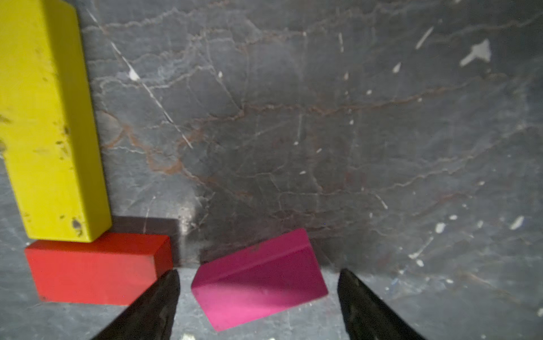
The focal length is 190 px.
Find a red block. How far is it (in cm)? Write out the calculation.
Pixel: (104, 272)
Edges: (96, 303), (99, 237)
Size in pixels = √((99 − 96)² + (303 − 237)²) = 66 px
True size ≈ 3.0 cm
Depth = focal length × true size / size in pixels = 190 × 3.0 / 66 = 8.6 cm
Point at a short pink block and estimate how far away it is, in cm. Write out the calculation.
Pixel: (259, 281)
Edges: (199, 303), (316, 260)
Size in pixels = √((316 − 199)² + (303 − 260)²) = 125 px
True size ≈ 5.7 cm
Depth = focal length × true size / size in pixels = 190 × 5.7 / 125 = 8.7 cm
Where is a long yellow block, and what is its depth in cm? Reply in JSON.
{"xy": [49, 149], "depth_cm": 7.1}
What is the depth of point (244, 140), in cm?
8.4
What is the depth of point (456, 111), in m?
0.08
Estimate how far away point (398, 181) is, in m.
0.09
